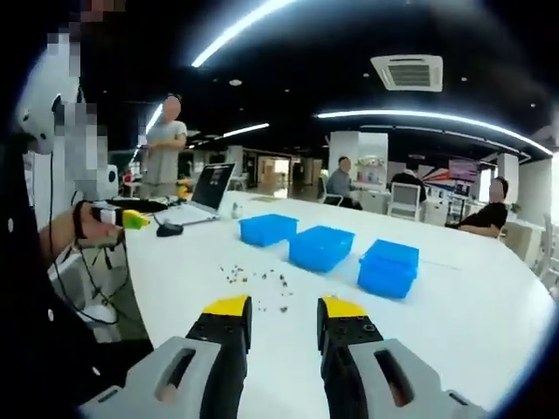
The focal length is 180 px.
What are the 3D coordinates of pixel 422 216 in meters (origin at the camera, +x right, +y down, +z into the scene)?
(2.164, 0.081, 2.297)

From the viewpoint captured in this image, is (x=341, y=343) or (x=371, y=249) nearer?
(x=341, y=343)

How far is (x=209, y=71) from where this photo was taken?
220.5 centimetres

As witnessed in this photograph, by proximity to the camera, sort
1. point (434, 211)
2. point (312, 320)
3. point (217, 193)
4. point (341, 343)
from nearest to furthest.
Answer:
point (341, 343)
point (312, 320)
point (217, 193)
point (434, 211)

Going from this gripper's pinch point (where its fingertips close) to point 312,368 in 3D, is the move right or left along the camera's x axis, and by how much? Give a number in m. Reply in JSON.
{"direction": "right", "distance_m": 0.021}

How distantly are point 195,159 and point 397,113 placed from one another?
17.516ft

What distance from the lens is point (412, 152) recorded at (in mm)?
3862

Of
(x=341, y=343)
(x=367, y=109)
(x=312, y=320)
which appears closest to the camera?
(x=341, y=343)

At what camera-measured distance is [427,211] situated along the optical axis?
2.242 m

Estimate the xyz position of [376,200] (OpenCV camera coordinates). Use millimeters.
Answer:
(1625, -184, 2937)

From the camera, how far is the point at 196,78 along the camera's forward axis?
238.8 cm

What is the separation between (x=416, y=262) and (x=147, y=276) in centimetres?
55.4

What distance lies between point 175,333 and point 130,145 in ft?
20.139

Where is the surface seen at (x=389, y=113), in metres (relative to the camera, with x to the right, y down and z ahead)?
(2.145, -1.992, 2.929)

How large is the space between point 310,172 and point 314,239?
4.529 metres

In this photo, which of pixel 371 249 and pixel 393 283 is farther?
pixel 371 249

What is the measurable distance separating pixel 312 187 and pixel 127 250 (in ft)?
15.582

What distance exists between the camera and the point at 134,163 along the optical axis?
13.526 feet

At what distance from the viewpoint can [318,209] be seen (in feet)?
3.531

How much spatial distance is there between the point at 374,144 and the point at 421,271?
161.88 inches

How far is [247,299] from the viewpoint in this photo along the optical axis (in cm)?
9.7

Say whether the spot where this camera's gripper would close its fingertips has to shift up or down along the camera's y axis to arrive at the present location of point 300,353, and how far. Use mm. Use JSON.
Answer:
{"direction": "down", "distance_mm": 117}

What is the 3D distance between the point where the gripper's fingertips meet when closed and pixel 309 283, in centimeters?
23.0

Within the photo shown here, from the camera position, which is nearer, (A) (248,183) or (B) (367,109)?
(B) (367,109)

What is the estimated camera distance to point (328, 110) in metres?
3.671

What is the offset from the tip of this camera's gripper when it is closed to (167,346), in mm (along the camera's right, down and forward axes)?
(-55, -4, -83)

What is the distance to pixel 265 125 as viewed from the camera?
15.099ft
